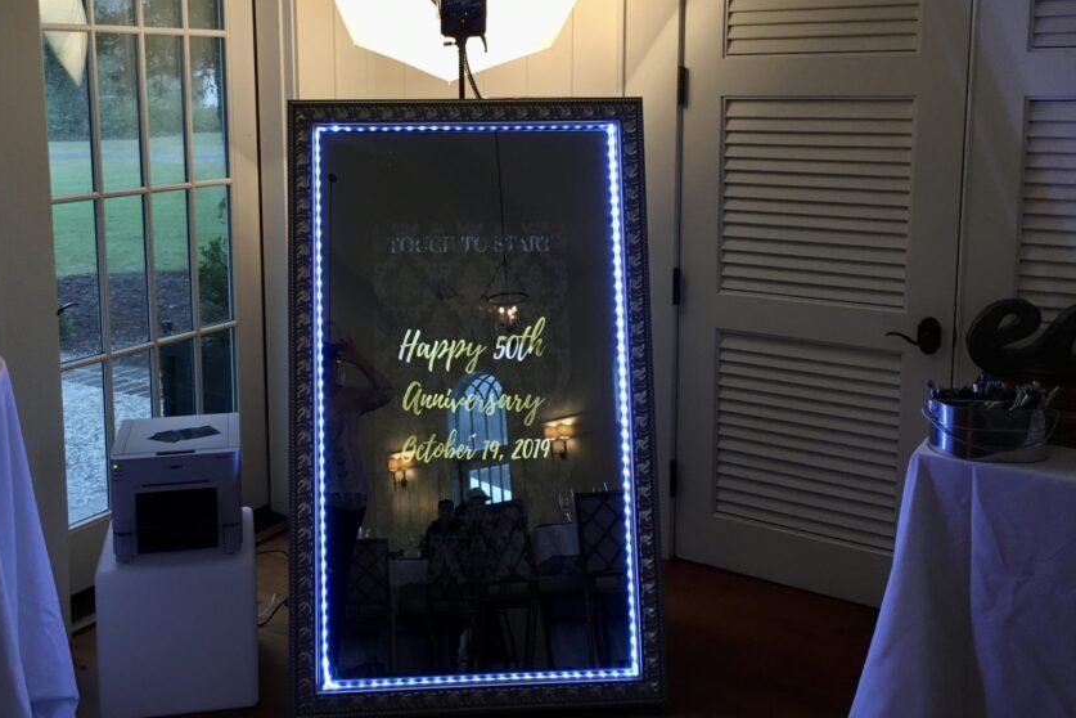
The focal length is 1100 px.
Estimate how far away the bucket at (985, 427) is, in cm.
260.2
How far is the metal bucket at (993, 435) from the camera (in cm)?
260.2
